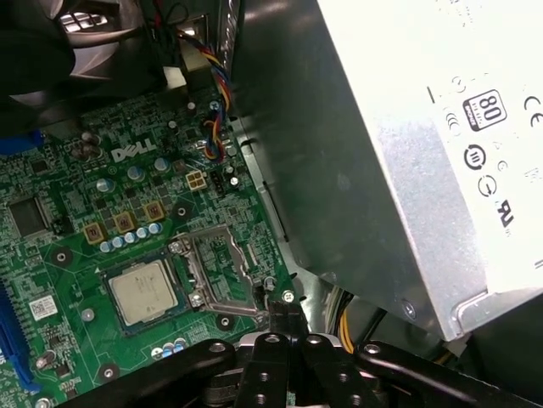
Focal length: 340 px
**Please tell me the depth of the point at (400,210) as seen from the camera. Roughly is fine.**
0.08 m

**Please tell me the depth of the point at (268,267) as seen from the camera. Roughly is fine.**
0.22 m

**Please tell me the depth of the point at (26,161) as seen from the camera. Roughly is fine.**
0.20 m

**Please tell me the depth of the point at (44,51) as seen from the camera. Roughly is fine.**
0.11 m

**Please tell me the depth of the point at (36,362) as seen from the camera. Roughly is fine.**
0.19 m

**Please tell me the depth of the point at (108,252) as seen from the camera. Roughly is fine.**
0.20 m

